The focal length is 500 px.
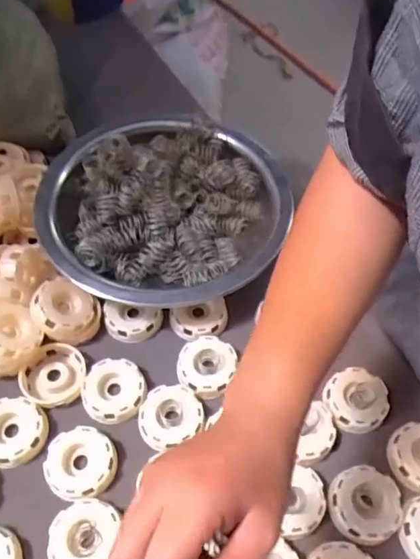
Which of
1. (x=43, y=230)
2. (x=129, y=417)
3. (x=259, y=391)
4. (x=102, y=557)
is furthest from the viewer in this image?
(x=43, y=230)

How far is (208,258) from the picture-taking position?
0.599 meters

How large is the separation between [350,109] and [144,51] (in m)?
1.025

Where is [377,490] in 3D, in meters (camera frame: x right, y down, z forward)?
(0.157, 0.198, 0.465)

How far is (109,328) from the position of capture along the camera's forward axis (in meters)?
0.580

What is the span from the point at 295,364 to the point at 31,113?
1.894ft

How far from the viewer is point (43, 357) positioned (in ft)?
1.836

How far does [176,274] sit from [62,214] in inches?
9.00

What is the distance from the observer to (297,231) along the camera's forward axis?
1.092ft

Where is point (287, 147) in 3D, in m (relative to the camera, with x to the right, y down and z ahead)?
(0.282, -0.482, 1.803)

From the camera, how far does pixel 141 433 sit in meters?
0.508

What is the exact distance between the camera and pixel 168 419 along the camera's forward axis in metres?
0.511

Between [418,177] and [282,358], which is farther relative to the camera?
[282,358]

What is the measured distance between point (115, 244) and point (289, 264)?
12.52 inches

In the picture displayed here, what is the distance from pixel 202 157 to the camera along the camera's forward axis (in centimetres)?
66.0

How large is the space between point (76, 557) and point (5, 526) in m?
0.077

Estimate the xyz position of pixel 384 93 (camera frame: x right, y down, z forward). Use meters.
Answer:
(0.093, -0.100, 0.265)

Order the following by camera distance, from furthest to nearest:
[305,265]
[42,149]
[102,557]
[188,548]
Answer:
[42,149]
[102,557]
[305,265]
[188,548]

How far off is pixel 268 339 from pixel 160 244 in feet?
0.964

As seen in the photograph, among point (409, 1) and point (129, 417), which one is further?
point (129, 417)

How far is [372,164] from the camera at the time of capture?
0.939ft

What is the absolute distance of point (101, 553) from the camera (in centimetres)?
44.1
